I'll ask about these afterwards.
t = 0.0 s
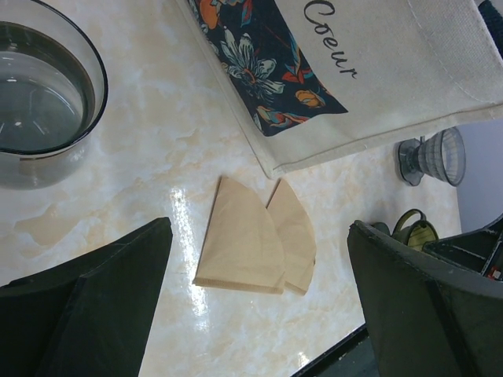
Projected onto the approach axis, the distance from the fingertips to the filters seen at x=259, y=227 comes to 116 mm.
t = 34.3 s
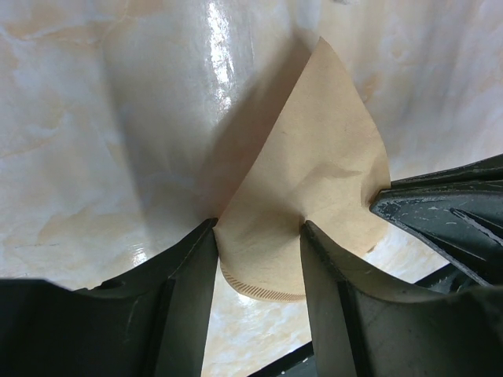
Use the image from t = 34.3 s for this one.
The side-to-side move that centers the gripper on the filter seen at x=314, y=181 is 30 mm to the right.
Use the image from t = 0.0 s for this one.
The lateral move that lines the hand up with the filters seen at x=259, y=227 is 3 mm to the right.
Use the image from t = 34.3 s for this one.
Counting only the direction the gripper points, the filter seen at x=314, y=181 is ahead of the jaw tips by 27 mm.
